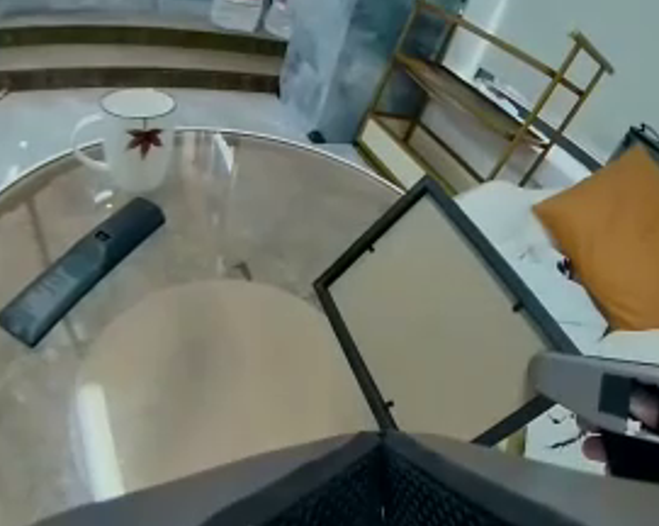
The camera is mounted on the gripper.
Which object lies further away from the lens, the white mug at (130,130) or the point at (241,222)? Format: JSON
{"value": "point at (241,222)"}

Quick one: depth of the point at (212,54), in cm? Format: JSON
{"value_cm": 173.4}

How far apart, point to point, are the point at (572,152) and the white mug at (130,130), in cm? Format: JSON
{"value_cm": 158.2}

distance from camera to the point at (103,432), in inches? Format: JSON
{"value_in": 17.1}

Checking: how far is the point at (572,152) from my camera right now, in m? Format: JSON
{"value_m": 1.298}

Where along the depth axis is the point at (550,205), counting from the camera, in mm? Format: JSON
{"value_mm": 930}

